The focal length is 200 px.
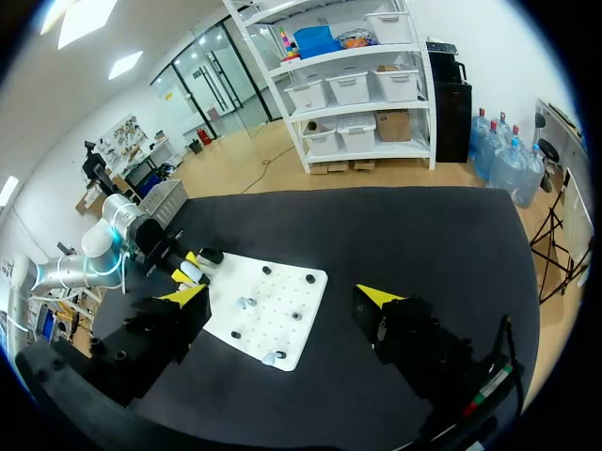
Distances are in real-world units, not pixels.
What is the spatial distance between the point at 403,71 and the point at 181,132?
16.104ft

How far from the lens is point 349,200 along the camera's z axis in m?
0.38

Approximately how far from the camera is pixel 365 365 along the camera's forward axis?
0.18 metres

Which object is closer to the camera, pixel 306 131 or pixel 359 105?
pixel 359 105

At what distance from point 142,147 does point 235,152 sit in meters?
2.37

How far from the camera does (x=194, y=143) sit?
3.90 metres

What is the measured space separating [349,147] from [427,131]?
83.2 cm

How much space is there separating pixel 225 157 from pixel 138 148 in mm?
2195

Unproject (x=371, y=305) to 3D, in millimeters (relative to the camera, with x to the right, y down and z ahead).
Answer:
(42, 45, 89)

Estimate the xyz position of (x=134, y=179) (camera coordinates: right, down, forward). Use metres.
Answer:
(-2.981, -0.759, 2.930)

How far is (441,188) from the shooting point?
307 mm

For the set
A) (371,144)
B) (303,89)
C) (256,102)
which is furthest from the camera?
(256,102)

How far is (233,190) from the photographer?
217.0cm

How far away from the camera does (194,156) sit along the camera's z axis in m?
3.88

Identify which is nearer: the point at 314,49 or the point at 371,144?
the point at 314,49

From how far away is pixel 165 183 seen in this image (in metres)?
0.71

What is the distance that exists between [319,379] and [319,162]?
180.0 centimetres

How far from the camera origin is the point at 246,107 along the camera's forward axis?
329.7cm

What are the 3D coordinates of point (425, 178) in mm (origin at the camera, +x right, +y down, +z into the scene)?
(1069, -322, 1266)

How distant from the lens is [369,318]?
0.291ft

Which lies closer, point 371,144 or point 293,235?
point 293,235

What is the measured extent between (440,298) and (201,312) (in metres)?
0.28

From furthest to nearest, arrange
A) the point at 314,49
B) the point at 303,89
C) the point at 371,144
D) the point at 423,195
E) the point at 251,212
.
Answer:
1. the point at 371,144
2. the point at 303,89
3. the point at 314,49
4. the point at 251,212
5. the point at 423,195
